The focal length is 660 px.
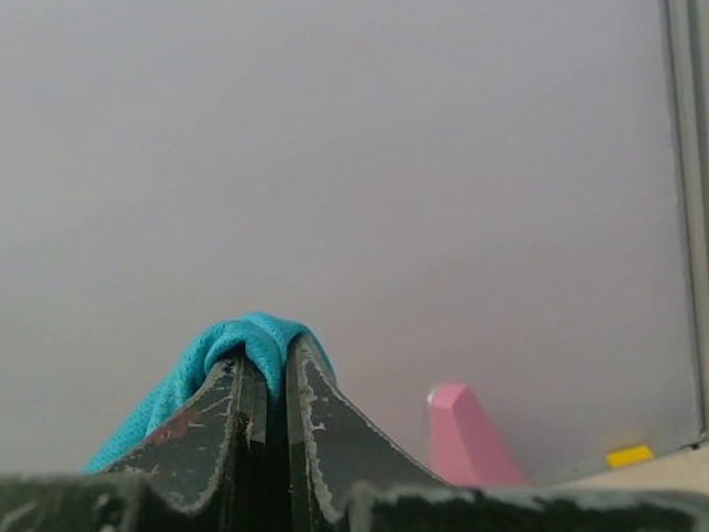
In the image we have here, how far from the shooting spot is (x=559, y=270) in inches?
28.92

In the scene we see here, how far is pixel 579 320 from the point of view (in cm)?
76.3

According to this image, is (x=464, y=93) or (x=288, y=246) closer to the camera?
(x=464, y=93)

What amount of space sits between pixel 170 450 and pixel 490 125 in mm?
619

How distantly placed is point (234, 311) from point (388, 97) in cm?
28.1

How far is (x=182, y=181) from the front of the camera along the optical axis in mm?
647

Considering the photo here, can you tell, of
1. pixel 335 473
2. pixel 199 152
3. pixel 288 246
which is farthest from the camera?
pixel 288 246

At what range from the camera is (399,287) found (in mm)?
723

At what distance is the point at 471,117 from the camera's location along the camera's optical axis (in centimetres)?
65.2

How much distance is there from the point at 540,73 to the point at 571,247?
19.2cm

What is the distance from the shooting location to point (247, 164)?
0.65 meters

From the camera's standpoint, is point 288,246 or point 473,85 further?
point 288,246

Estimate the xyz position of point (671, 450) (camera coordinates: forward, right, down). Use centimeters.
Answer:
(83.9, 38.6, 22.6)

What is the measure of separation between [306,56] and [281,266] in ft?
0.71

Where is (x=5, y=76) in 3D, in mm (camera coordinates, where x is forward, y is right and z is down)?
(586, -330, -179)

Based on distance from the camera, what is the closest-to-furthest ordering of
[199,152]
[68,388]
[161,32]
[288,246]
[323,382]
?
[323,382]
[161,32]
[199,152]
[288,246]
[68,388]

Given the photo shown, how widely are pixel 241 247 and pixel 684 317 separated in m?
0.51

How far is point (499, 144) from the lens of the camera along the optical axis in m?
0.67

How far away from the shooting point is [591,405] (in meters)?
0.82

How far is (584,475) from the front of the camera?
854mm

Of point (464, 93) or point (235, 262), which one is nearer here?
point (464, 93)

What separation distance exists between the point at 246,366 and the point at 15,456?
0.79m

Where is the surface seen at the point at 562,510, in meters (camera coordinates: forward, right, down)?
(0.034, 0.010, 0.012)
